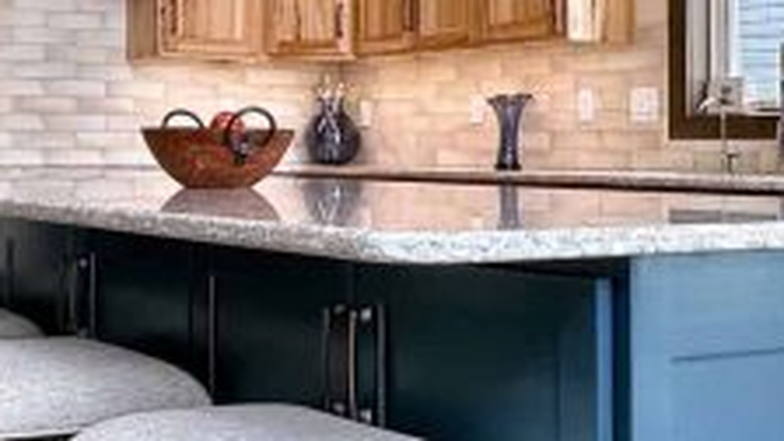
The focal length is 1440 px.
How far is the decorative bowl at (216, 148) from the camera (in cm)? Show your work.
Edges: (144, 145), (293, 138)
Real size ≈ 25.3 cm
Size in the image = √((293 - 144)² + (145 - 138)²) = 149 px
Distance = focal length · real size / size in the image = 1440 · 25.3 / 149 = 244.5 cm
